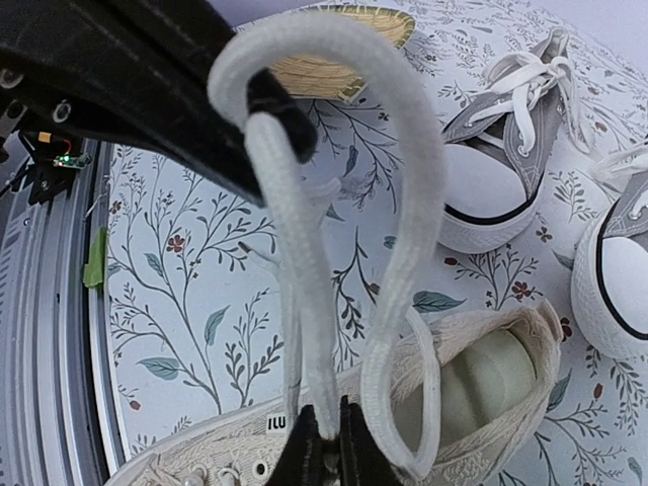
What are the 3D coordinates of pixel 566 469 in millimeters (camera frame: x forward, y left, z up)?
(129, -133, -127)

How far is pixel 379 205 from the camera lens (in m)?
0.239

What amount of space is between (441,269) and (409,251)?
0.558ft

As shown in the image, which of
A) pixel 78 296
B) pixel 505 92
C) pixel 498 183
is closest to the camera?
pixel 498 183

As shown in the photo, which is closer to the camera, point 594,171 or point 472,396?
point 472,396

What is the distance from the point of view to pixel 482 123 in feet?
0.673

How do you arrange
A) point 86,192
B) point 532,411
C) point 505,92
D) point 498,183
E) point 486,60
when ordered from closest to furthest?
point 532,411 < point 498,183 < point 505,92 < point 86,192 < point 486,60

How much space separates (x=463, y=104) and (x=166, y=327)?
1.019 feet

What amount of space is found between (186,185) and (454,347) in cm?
24.9

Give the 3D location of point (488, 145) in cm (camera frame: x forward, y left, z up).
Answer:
(20.3, -10.7, 6.2)

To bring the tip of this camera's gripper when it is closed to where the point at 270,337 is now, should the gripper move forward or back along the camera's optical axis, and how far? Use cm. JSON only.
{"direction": "forward", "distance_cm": 10.4}

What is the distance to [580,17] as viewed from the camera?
0.373 metres

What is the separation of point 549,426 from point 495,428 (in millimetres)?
96

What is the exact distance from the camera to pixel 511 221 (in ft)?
0.592

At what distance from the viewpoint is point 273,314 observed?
0.205 metres

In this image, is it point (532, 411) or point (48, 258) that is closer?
point (532, 411)

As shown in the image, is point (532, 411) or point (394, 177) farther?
point (394, 177)

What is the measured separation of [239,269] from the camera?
0.739 feet

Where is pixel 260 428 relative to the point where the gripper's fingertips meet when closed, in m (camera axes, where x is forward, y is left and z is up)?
(0.030, 0.027, -0.024)

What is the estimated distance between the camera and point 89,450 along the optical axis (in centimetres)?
17.2

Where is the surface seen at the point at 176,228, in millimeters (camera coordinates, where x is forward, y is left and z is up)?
(252, 116, 9)

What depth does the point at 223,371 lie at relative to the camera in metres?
0.189

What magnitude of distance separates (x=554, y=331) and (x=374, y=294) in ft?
0.390

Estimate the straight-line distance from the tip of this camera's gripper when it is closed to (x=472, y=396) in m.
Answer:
0.047

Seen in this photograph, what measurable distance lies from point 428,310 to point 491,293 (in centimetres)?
4.2

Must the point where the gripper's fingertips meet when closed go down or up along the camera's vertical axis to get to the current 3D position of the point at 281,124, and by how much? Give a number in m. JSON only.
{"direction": "up", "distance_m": 0.069}

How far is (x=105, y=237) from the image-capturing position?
11.08 inches
